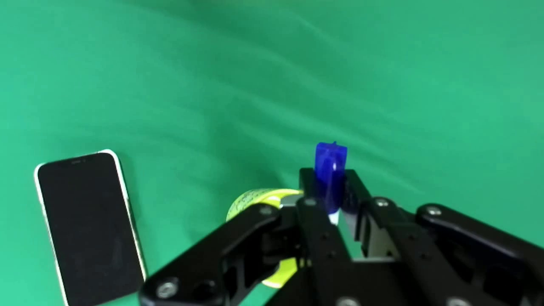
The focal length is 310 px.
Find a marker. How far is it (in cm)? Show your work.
Location: (331, 170)
Edge pixels: (315, 177), (344, 179)
Size in the image = √((344 - 315)² + (179 - 177)²) = 29 px
True size ≈ 1.5 cm
Depth = focal length · true size / size in the image = 310 · 1.5 / 29 = 16.0 cm
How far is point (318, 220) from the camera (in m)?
0.111
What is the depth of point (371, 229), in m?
0.124
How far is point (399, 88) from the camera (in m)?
0.436
